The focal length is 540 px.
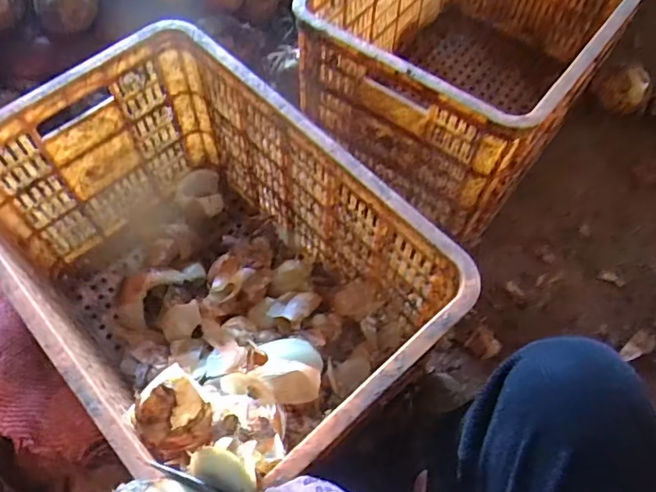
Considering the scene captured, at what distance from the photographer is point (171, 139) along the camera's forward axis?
0.77m

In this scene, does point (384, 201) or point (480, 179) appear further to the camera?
point (480, 179)

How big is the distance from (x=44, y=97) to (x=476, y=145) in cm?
49.2

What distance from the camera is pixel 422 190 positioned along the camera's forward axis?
77.1 cm

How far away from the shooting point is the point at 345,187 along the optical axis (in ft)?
1.92

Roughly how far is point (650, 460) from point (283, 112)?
1.464 ft

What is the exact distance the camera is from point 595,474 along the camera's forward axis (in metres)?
0.36

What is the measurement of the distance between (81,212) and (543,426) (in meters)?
0.65

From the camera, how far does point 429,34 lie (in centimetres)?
94.8

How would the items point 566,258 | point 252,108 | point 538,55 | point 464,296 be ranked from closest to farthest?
point 464,296
point 252,108
point 566,258
point 538,55

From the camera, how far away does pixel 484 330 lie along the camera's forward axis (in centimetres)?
75.8

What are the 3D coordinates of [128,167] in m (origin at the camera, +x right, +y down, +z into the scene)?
(-0.281, -0.110, 0.754)

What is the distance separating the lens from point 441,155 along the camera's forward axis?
0.69 m

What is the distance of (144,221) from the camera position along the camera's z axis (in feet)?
2.65

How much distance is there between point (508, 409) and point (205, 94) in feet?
1.76

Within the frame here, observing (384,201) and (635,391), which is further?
(384,201)

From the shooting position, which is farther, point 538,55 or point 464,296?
point 538,55

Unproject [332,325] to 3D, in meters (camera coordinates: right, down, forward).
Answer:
(0.005, 0.102, 0.696)

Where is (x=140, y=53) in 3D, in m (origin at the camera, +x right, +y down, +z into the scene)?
(-0.222, -0.228, 0.640)

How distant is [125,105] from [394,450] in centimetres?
55.0

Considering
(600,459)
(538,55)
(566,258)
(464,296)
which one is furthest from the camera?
(538,55)

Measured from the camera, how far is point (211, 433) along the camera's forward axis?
1.621ft

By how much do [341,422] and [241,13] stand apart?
769 mm
